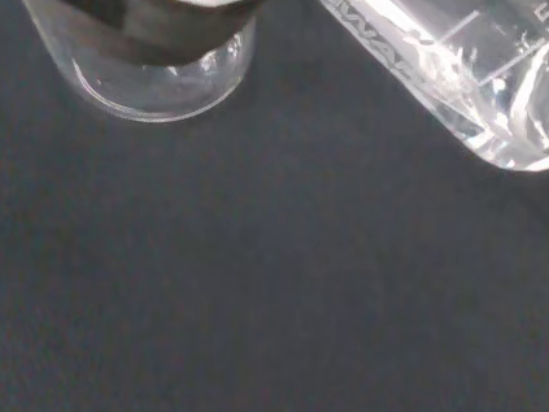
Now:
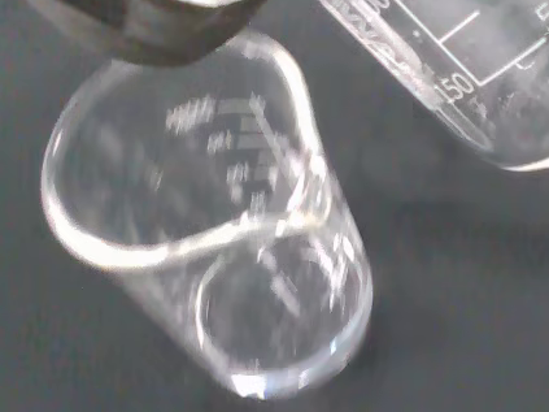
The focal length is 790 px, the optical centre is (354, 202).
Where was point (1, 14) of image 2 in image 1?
out of view
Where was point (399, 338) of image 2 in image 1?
[273, 81]
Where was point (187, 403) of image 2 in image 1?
[37, 108]
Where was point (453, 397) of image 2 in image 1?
[320, 143]
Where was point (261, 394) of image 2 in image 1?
[122, 111]
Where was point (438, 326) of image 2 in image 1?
[313, 76]
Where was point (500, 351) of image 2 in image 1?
[370, 108]
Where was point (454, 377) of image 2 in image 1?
[323, 125]
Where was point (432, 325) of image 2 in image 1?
[308, 74]
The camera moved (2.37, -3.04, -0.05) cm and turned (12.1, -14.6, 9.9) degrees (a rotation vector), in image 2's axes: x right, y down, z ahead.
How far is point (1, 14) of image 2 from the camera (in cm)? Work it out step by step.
Match in image 1: out of view, so can't triangulate
Depth: about 39.5 cm
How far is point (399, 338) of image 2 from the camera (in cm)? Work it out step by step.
Match in image 1: (273, 81)
Lens distortion: small
Without the rotation = (273, 81) rotated by (-12.1, 14.6, -9.9) degrees = (470, 247)
Disparity in y = 247 - 338 = -91 px
Pixels from centre = 247 - 202 = 45 px
Depth = (focal length * move down - pixels from centre * move ahead) / disparity = (790 * (-3.04) - 45 * (-0.05)) / (-91) = (-2401.6 - (-2.25)) / (-91) = -2399.35 / (-91) = 26.4 cm
